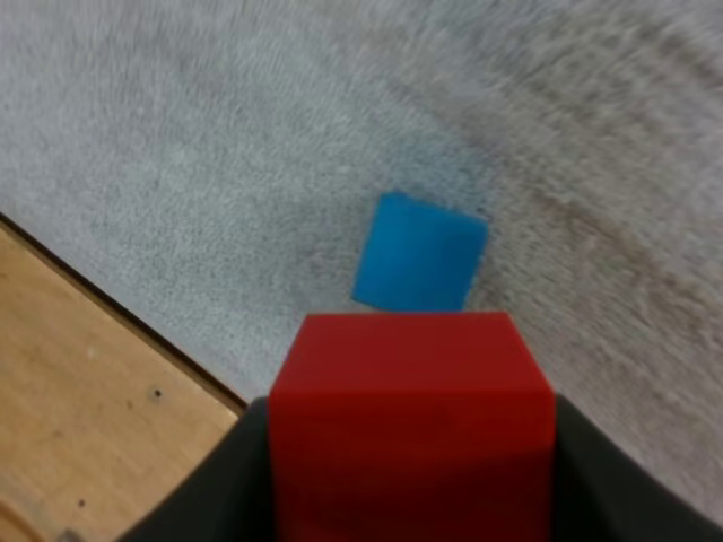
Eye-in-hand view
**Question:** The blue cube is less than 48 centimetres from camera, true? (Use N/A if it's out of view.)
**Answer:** Yes.

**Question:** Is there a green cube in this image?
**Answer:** No.

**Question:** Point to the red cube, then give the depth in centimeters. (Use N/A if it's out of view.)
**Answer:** (411,417), 10 centimetres

